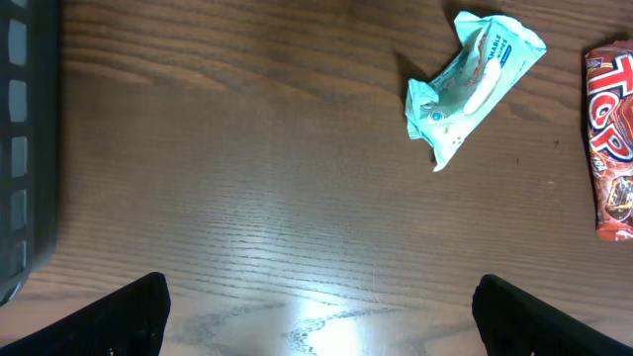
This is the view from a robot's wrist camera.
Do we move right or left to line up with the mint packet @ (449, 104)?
right
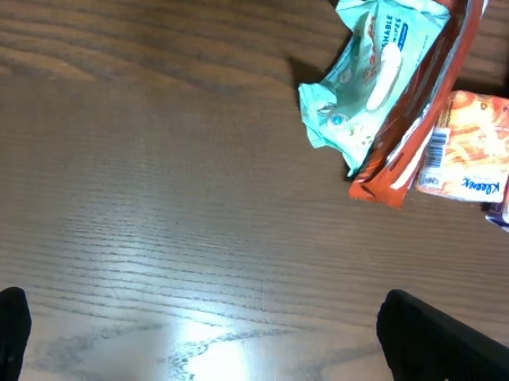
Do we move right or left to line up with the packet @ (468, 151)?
right
